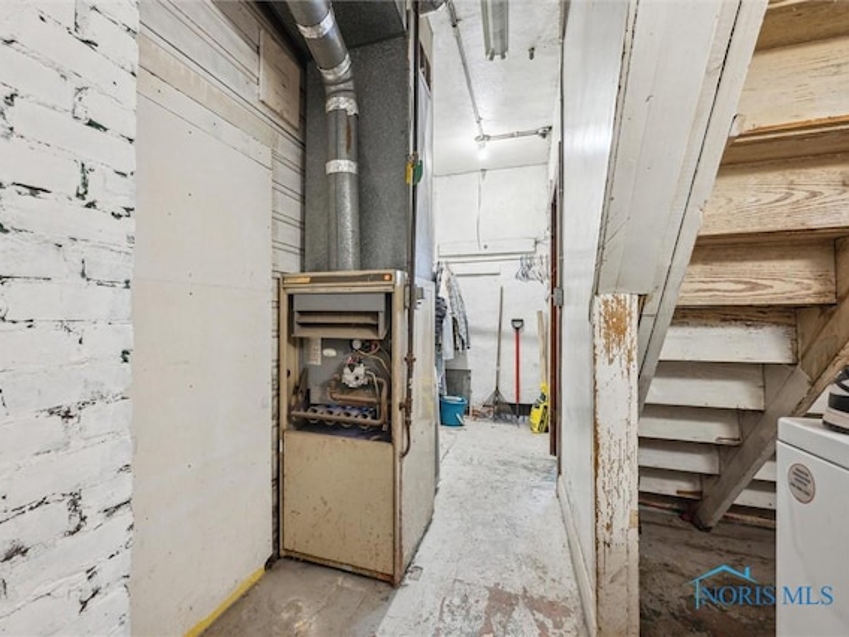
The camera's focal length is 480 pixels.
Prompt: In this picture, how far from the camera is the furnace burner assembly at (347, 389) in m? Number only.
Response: 1.95

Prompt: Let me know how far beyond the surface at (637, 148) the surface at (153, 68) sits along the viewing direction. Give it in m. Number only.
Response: 0.25

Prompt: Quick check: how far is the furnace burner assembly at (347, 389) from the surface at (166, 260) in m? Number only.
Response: 0.87

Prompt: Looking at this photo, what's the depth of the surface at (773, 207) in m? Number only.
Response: 1.21

